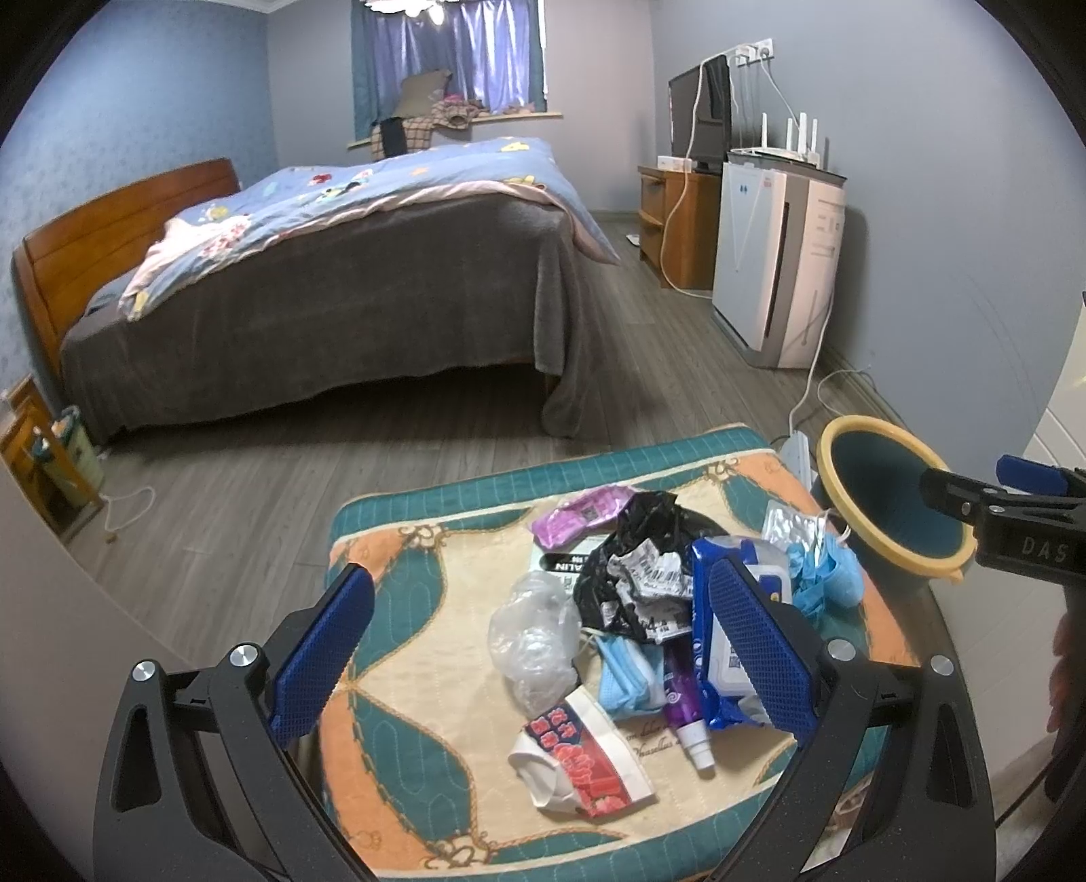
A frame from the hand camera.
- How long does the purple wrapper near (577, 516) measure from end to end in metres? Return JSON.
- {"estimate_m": 0.102}
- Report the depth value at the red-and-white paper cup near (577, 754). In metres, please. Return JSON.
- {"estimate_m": 0.227}
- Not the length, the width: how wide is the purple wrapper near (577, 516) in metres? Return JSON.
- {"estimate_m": 0.037}
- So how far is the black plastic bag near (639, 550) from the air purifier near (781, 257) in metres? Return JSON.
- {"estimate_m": 0.946}
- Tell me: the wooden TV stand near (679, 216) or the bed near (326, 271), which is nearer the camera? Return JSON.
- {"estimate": "bed"}
